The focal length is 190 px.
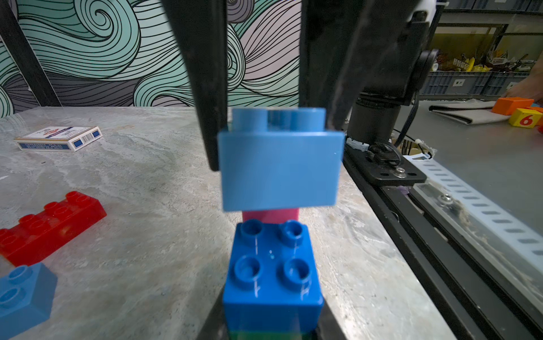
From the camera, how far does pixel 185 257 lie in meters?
0.150

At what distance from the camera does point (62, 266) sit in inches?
5.57

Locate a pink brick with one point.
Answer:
(270,215)

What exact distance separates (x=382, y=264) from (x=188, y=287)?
0.142 metres

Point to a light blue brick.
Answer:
[280,171]

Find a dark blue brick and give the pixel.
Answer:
(271, 271)

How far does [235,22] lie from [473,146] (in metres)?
0.530

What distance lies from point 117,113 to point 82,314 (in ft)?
1.278

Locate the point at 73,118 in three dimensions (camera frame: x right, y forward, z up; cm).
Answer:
(-38.7, 37.8, 10.2)

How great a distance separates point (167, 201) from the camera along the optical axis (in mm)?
196

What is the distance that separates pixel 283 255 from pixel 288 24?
1.835ft

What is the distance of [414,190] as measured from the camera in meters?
0.213

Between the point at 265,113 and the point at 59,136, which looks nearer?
the point at 265,113

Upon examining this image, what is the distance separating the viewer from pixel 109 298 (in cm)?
12.6

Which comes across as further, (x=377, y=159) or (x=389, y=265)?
(x=377, y=159)

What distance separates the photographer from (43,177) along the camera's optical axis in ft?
0.752

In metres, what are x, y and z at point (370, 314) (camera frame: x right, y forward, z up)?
(0.063, 0.118, -0.082)

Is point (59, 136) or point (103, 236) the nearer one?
point (103, 236)

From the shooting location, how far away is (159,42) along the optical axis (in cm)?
48.8

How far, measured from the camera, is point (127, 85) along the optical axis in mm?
528
